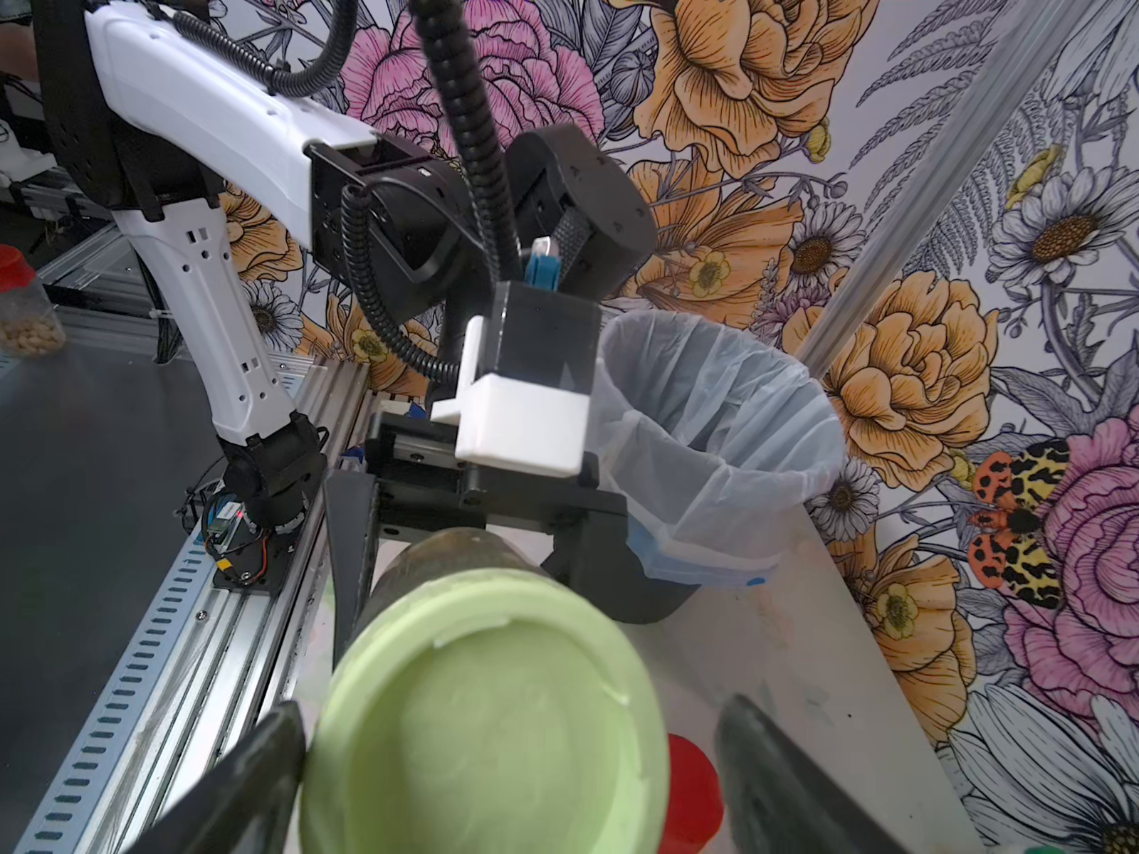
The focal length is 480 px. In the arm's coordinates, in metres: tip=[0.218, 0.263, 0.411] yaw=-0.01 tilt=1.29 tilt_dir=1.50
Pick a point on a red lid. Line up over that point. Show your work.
Red lid: at (695, 792)
Where the gripper would land: (513, 719)
Offset right in the picture ≈ 0.188 m
Offset up in the picture ≈ 0.060 m (measured in the arm's xy plane; from this camera angle, the point appears below the landing spot)
Picture right, in the arm's axes = (cos(yaw), sin(yaw)) = (cos(-0.01), sin(-0.01)) = (1.000, -0.010)
Picture up, in the arm's axes = (-sin(yaw), cos(yaw)) = (0.010, 1.000)
Move = offset right * picture right + offset up * picture up = 0.188 * (1.000, -0.010) + 0.060 * (0.010, 1.000) = (0.189, 0.058) m
Goal = tip + move = (0.218, 0.263) + (0.189, 0.058) = (0.407, 0.321) m
Distance to move = sqrt(0.189^2 + 0.058^2) = 0.198 m
Lined up before the move (within 0.02 m)? 0.198 >= 0.02, so no
